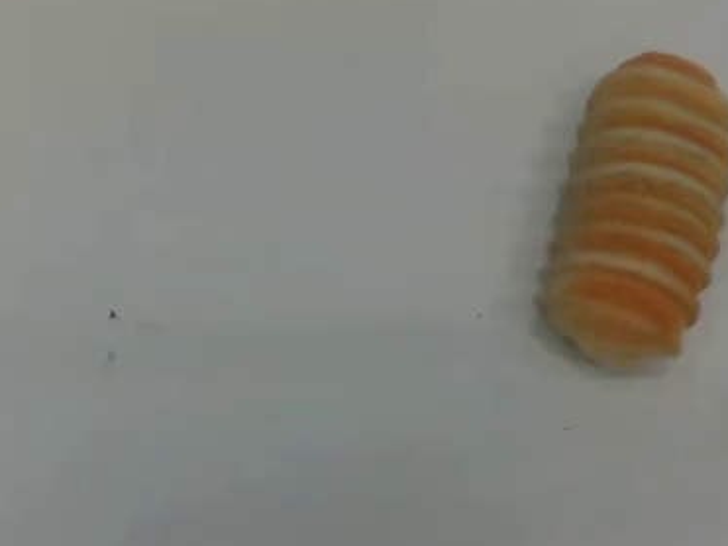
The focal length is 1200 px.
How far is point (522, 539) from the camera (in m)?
0.45
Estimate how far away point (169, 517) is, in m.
0.46
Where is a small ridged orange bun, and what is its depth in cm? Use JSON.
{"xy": [654, 160], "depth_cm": 47.9}
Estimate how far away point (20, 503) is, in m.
0.47
